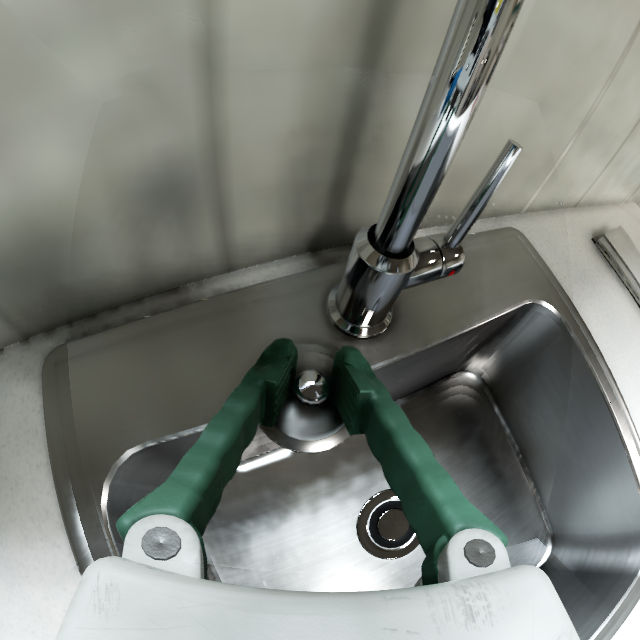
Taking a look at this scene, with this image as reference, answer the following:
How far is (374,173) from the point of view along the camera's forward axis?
8.85 inches

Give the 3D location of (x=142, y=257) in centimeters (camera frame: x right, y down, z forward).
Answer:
(-12.6, -4.4, 20.2)

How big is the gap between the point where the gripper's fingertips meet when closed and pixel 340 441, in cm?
4.5

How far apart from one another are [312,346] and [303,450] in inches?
2.53

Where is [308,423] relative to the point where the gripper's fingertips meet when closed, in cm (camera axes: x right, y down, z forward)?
(-0.3, 3.1, 0.0)

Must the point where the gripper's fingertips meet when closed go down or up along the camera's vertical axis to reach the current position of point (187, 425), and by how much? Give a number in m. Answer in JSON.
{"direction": "down", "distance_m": 0.043}

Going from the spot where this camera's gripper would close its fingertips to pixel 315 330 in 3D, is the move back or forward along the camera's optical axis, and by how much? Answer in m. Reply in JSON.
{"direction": "forward", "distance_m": 0.068}

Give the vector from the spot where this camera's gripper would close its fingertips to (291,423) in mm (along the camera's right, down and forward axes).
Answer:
(-12, 31, -1)

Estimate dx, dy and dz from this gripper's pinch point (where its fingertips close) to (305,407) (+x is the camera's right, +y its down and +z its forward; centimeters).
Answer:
(-0.5, 2.3, 0.3)

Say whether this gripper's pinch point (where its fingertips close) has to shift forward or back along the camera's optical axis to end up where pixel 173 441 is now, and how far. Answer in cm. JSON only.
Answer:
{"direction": "forward", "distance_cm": 2.1}

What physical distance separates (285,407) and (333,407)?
28 mm

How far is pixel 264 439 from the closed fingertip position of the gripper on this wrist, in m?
0.151

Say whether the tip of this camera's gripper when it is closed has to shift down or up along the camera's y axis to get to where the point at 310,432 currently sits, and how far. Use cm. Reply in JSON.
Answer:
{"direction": "down", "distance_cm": 3.6}

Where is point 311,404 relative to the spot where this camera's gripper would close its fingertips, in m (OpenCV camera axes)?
(-0.001, 0.017, -0.010)

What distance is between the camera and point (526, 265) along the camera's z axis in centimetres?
32.0

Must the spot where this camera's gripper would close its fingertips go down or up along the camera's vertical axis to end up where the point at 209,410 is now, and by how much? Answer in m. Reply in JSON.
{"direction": "down", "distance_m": 0.034}

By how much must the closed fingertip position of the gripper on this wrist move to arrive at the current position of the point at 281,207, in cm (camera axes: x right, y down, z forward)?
(-2.4, -10.8, 4.6)

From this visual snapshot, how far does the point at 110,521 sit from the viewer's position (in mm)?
156

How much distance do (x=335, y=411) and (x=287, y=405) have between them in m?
0.028

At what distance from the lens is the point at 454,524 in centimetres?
7.3
